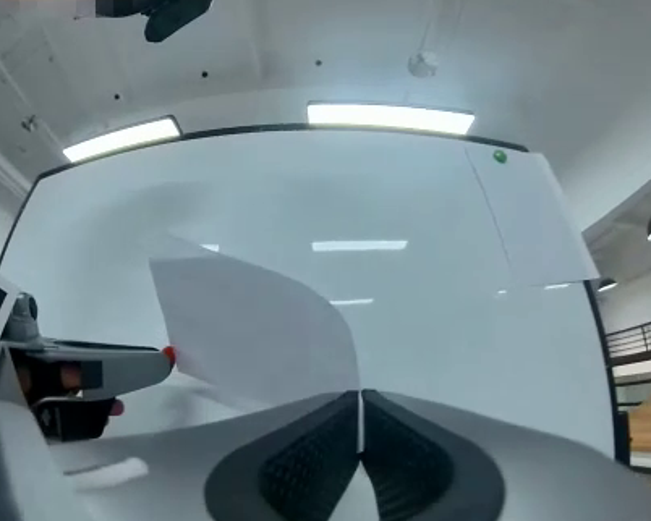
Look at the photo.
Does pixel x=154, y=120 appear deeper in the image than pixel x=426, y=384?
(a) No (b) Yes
(b) Yes
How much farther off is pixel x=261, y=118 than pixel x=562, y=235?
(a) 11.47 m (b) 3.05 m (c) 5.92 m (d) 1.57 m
(d) 1.57 m
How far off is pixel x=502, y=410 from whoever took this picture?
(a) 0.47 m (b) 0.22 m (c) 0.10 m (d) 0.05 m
(b) 0.22 m
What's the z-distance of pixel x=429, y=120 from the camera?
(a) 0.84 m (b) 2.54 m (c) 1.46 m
(c) 1.46 m
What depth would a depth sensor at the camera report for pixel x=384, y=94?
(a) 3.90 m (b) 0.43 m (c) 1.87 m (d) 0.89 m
(c) 1.87 m
